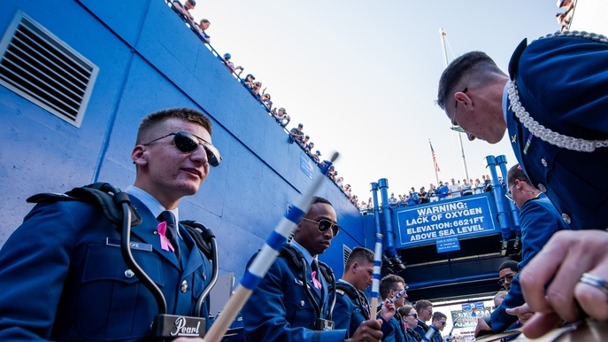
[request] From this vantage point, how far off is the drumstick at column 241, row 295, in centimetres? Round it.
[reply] 46 cm
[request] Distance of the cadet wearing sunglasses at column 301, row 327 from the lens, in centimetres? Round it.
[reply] 131 cm
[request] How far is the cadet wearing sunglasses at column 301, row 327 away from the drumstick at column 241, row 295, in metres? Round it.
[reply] 0.89 m
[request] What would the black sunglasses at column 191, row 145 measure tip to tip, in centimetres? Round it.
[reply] 19 cm
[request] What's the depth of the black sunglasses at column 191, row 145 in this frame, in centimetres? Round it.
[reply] 104 cm
